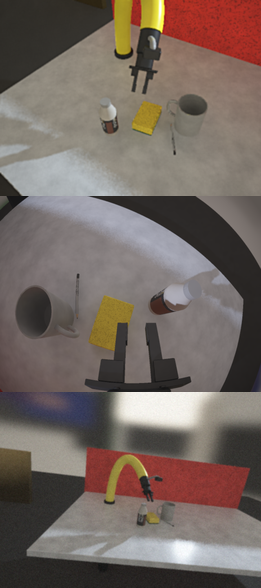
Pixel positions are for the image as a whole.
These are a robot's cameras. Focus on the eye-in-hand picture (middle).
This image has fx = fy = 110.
For the pencil at pixel column 77, row 294 versus the spot at column 227, row 271, closer to the camera is the pencil at pixel column 77, row 294.
The camera's distance to the bottle at pixel column 174, row 297 comes out to 0.177 meters.
Looking at the mug at pixel column 40, row 314 and the spot at column 161, row 344, the camera sits closer to the mug at pixel column 40, row 314.
In this image, the depth of the spot at column 157, row 220 is roughly 1.327 meters.
From where the picture was taken, the spot at column 54, row 315 is about 0.141 meters away.
Between the spot at column 133, row 350 and the spot at column 54, row 301, the object deeper in the scene is the spot at column 133, row 350.
The vector from the bottle at pixel column 174, row 297 to the sponge at pixel column 109, row 321 has a length of 0.134 meters.
